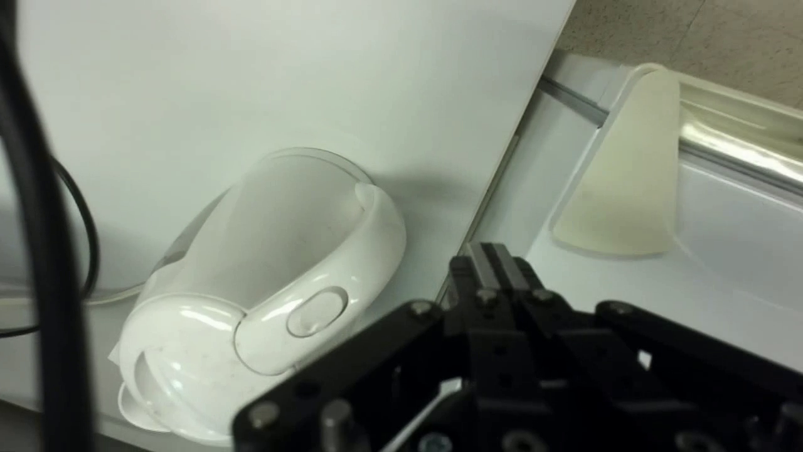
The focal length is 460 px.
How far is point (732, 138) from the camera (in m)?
0.272
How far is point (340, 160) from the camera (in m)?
0.418
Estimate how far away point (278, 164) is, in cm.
38.0
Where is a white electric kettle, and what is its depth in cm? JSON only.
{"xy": [277, 265], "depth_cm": 26.1}
